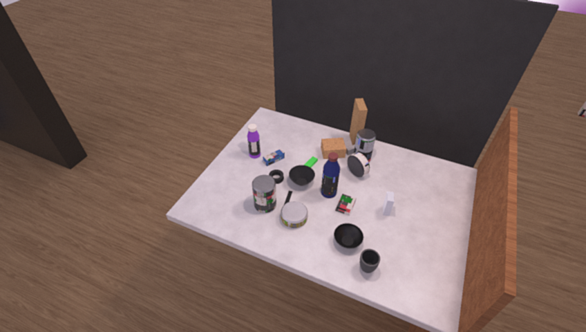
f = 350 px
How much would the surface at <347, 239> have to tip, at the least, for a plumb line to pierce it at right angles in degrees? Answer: about 1 deg
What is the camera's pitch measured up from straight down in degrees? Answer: about 45 deg
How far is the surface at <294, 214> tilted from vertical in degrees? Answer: about 90 deg
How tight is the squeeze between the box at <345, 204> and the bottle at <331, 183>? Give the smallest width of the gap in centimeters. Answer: about 1.9 centimetres
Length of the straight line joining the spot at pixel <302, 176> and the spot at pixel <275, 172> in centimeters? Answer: about 9.6 centimetres
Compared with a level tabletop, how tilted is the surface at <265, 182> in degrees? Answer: about 0 deg
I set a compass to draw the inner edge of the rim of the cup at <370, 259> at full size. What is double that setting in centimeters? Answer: about 4.6 centimetres
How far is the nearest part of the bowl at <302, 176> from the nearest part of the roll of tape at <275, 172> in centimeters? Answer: about 2.7 centimetres
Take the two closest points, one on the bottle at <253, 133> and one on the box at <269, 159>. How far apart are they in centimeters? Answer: about 3.0 centimetres
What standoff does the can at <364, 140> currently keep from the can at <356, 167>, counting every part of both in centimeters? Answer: about 1.5 centimetres
